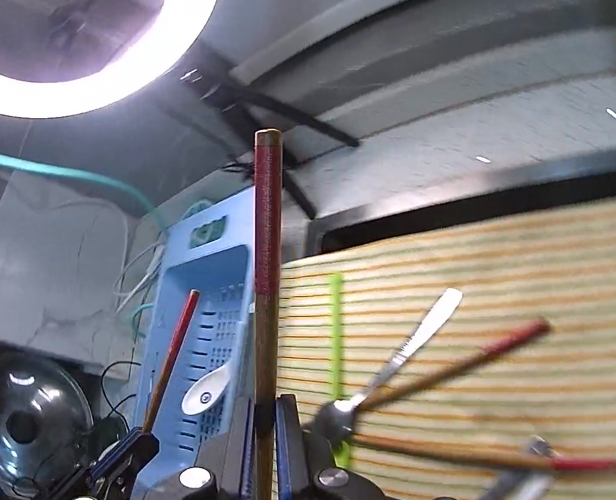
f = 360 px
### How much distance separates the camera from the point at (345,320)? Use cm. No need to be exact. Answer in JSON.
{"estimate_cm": 30}

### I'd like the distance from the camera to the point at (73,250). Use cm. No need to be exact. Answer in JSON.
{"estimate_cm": 55}

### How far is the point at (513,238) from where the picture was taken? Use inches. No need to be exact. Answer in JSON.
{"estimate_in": 9}

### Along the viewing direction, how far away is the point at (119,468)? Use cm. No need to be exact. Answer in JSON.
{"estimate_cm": 18}

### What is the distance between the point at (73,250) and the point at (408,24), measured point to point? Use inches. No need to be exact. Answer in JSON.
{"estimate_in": 24}

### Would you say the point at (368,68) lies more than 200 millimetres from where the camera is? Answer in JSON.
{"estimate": true}

